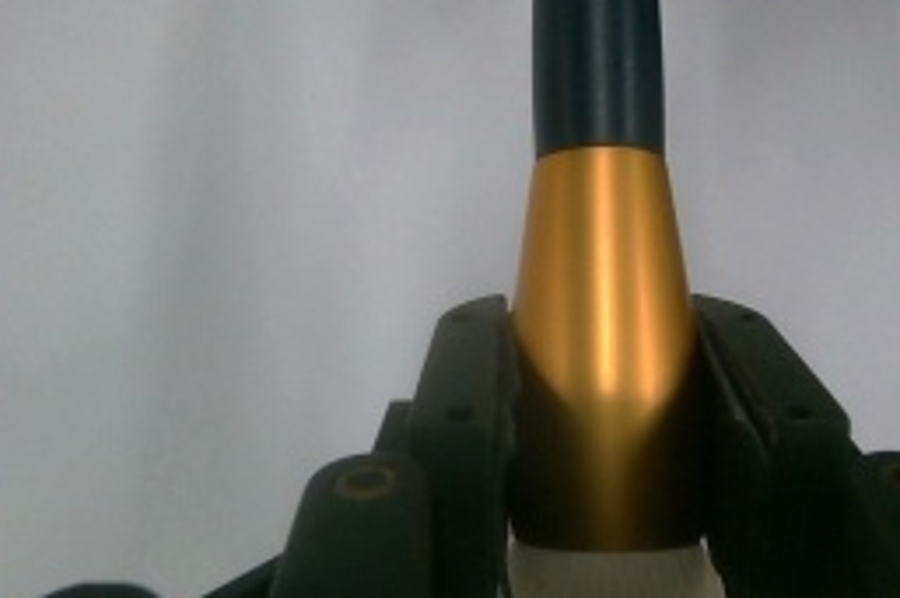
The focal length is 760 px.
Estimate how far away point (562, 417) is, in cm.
7.9
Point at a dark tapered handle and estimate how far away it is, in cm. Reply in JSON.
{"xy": [600, 68], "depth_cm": 8.1}
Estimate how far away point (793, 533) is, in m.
0.067
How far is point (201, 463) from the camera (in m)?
0.163
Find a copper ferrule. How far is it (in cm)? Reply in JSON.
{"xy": [604, 477], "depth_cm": 7.7}
